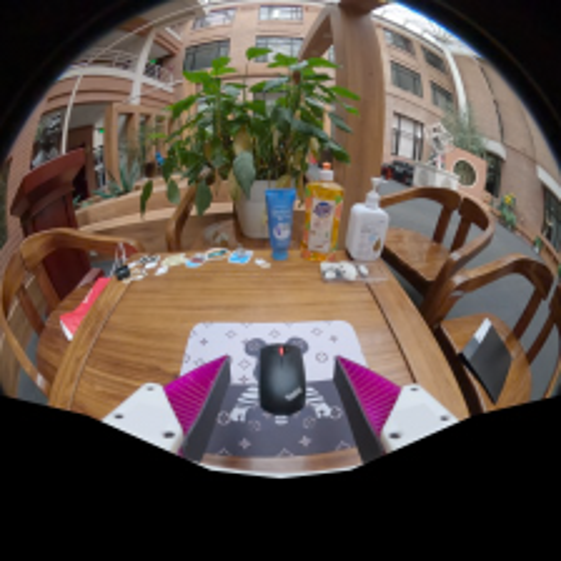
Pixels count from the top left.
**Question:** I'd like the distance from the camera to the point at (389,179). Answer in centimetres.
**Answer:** 576.0 cm

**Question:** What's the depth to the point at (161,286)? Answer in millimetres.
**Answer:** 411 mm

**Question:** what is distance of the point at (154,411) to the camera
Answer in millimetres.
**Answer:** 73 mm

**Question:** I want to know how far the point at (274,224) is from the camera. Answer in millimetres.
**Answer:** 460 mm

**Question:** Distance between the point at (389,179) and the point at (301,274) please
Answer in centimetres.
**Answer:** 703.4 cm

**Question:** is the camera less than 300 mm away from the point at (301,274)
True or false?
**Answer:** false

